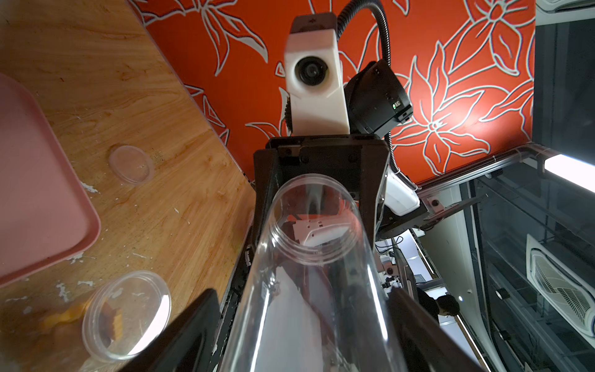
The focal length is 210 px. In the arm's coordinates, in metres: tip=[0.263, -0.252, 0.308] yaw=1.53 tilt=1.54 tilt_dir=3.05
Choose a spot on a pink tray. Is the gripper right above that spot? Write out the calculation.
Pink tray: pixel (54, 216)
Where the gripper would land: (242, 318)
Error right in the picture ≈ -0.086 m
Error up in the picture ≈ 0.136 m
Picture right, in the arm's axes = (cos(yaw), sin(yaw)) = (cos(1.53), sin(1.53)) = (0.041, 0.999)
Picture up, in the arm's axes = (-sin(yaw), cos(yaw)) = (-0.999, 0.041)
Move = error right × picture right + error up × picture up = -0.086 × (0.041, 0.999) + 0.136 × (-0.999, 0.041) = (-0.139, -0.080) m
Target = tip + move = (0.263, -0.252) + (-0.139, -0.080) = (0.124, -0.332) m
Distance to move = √((-0.139)² + (-0.080)²) = 0.160 m
Lined up (within 0.02 m)? 0.160 ≥ 0.02, so no
